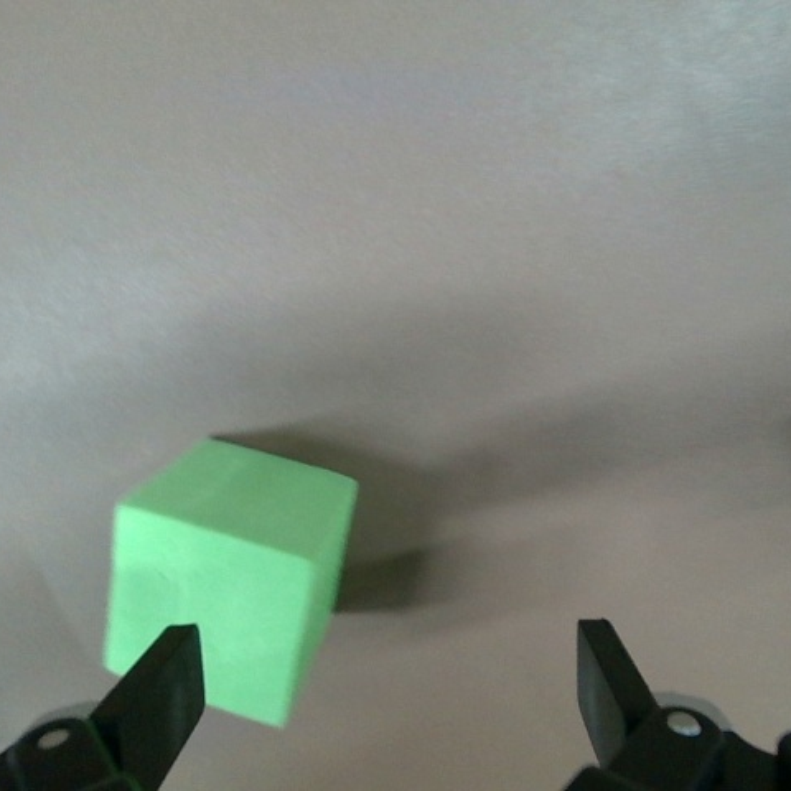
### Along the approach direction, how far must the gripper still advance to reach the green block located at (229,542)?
15 mm

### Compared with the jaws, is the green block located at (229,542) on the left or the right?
Left

